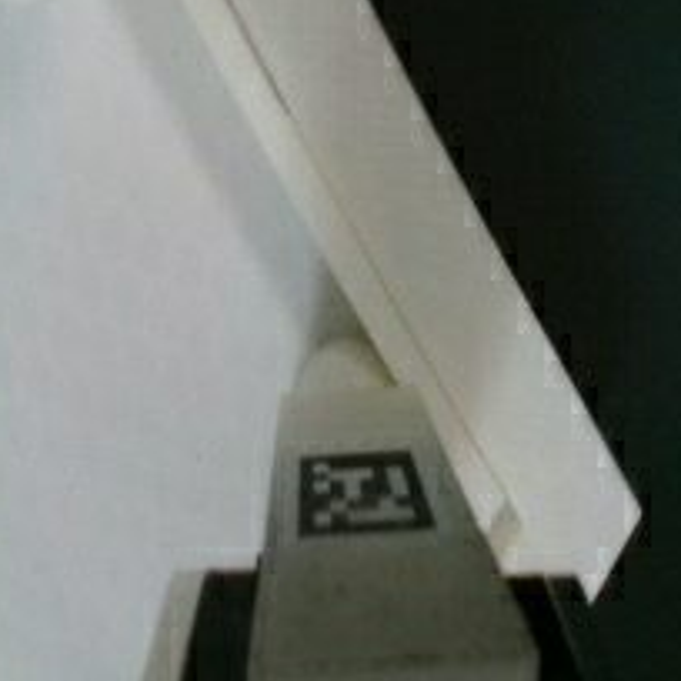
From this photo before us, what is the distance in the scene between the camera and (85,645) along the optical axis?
5.86 inches

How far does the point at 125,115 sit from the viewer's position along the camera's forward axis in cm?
13.3

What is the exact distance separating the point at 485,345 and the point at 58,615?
0.123 meters

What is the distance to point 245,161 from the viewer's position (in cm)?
13.5

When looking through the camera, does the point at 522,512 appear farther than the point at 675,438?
No

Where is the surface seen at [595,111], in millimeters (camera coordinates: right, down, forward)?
(66, -33, 137)

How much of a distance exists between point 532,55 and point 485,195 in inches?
0.89

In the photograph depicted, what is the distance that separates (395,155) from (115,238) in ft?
0.246

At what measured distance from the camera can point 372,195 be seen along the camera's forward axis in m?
0.112

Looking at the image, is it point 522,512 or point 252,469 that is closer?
point 522,512

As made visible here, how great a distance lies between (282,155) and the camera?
4.33 inches

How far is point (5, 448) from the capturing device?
142 mm

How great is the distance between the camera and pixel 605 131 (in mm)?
138

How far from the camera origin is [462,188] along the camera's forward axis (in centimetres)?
11.2

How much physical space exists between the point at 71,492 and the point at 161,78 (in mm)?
68

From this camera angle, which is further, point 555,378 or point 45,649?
point 45,649

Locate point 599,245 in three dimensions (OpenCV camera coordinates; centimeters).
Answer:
(6.9, -1.4, 14.2)

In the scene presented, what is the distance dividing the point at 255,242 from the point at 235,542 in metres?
0.047

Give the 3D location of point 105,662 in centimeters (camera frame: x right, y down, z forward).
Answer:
(-6.6, 5.1, 14.9)

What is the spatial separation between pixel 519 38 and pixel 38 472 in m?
0.143

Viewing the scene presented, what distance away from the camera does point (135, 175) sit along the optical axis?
135 millimetres
